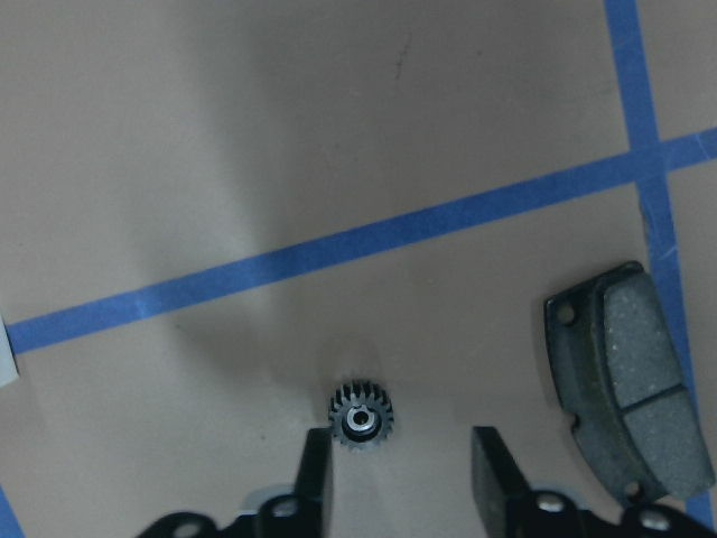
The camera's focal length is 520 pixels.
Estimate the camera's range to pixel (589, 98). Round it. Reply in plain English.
I'd estimate 16 cm.
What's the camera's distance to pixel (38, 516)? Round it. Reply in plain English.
It's about 18 cm away.
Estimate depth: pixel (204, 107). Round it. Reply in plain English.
It's about 16 cm away.
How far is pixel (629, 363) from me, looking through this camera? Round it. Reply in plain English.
The depth is 17 cm.
